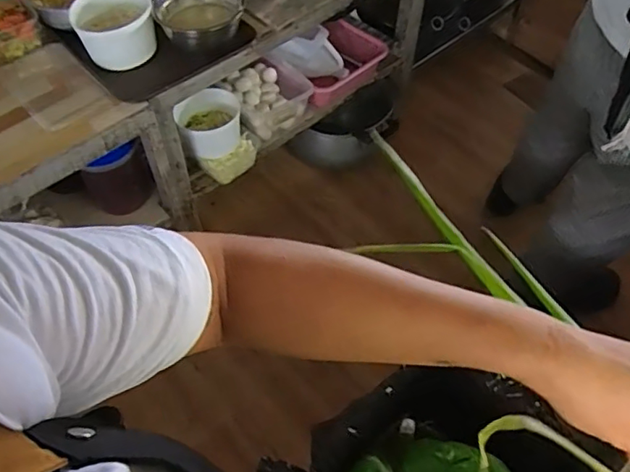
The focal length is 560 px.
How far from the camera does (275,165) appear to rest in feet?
5.71

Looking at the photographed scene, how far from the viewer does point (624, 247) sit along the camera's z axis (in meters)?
1.18

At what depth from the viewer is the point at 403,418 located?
3.007 ft

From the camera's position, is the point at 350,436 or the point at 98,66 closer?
the point at 350,436

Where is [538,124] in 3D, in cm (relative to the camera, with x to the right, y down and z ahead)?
(50.4, -25.2, 129.9)

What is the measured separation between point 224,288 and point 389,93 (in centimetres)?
159.7

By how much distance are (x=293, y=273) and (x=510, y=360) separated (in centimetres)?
14.5

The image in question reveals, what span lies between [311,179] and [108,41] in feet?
2.60

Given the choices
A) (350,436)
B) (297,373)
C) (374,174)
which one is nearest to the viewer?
(350,436)

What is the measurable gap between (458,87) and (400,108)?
12.67 inches

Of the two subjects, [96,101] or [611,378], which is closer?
[611,378]

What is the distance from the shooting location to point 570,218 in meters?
1.20

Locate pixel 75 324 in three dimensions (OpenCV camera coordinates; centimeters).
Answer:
(-11.2, 4.1, 25.3)

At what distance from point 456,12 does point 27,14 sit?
1.39 m

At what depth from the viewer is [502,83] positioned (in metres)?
2.12

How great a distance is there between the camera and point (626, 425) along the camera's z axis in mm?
351

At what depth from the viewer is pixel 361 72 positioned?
1.59 m

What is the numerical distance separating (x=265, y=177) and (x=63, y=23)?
29.64 inches

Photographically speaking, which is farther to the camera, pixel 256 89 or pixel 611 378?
pixel 256 89

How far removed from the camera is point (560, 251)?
1.25 metres

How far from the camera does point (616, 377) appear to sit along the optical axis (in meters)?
0.34

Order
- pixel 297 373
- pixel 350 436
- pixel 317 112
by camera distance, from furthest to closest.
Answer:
pixel 317 112 > pixel 297 373 > pixel 350 436

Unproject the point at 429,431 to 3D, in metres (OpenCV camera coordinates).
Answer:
(0.179, 0.310, 0.900)
